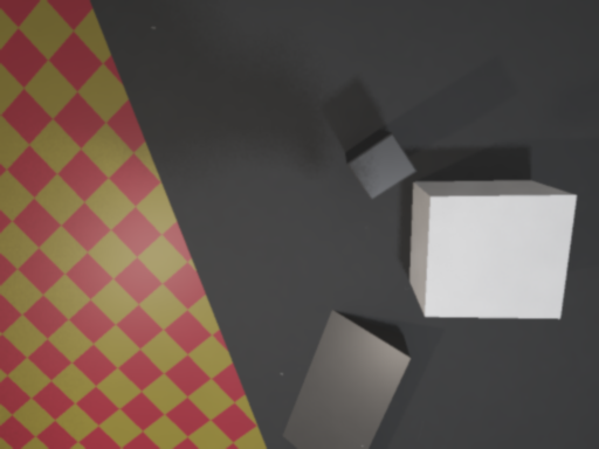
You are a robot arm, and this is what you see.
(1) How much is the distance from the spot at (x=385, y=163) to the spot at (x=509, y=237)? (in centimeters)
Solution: 8 centimetres.
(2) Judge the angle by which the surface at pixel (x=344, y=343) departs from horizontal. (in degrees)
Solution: 29°.
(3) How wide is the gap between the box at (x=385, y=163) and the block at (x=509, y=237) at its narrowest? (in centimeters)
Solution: 2 centimetres.
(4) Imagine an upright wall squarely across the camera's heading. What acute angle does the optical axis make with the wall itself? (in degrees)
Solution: 15°.
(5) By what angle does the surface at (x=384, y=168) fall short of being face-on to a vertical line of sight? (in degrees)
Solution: 0°.
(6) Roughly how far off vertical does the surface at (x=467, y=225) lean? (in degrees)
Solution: 90°.
